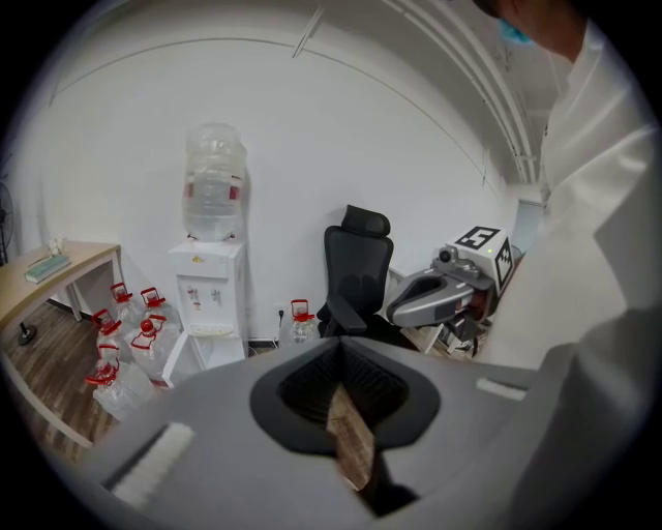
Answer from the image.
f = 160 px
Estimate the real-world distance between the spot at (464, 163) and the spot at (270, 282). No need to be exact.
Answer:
89 inches
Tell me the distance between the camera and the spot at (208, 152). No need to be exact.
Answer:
17 inches
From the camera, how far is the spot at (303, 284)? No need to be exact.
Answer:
41 inches
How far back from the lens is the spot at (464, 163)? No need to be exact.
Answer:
49 inches
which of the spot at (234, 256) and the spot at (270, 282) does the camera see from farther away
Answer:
The spot at (270, 282)
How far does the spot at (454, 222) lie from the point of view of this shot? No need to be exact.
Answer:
56 inches
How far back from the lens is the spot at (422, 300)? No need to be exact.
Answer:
6 inches
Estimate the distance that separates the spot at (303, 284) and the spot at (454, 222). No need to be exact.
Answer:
66 inches
